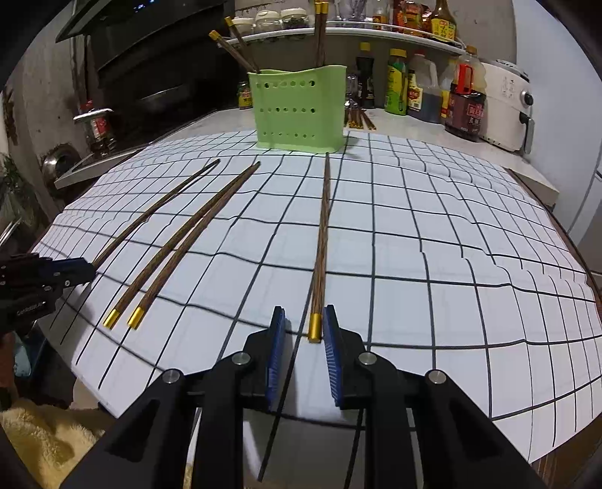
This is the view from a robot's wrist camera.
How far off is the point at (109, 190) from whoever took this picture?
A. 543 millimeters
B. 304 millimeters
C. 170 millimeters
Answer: B
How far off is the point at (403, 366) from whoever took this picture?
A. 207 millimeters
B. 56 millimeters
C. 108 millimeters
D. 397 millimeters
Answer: C
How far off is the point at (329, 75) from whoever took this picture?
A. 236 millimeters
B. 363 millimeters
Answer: A
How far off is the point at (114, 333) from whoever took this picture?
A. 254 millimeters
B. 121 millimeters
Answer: B
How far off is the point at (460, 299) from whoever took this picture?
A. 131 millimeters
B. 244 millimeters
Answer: A
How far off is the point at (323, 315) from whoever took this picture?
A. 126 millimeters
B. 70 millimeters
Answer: A
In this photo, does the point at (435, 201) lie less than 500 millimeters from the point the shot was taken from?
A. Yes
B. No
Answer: A
